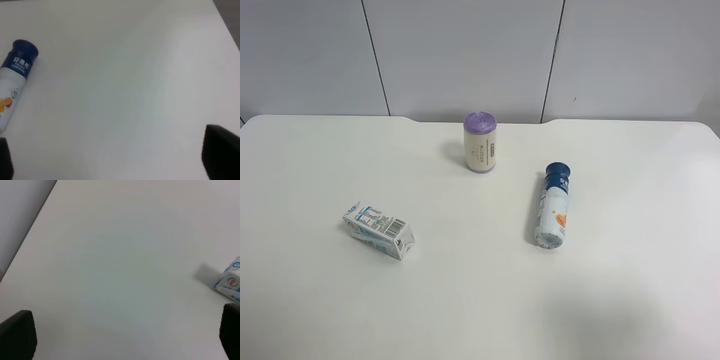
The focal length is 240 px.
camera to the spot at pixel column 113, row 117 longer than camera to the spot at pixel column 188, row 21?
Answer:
No
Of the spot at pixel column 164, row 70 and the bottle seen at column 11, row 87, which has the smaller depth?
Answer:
bottle seen at column 11, row 87
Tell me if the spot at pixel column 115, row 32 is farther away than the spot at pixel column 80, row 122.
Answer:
Yes
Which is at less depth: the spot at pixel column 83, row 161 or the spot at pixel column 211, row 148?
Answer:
spot at pixel column 211, row 148
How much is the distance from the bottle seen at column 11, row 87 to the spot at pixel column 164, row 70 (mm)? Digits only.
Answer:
286
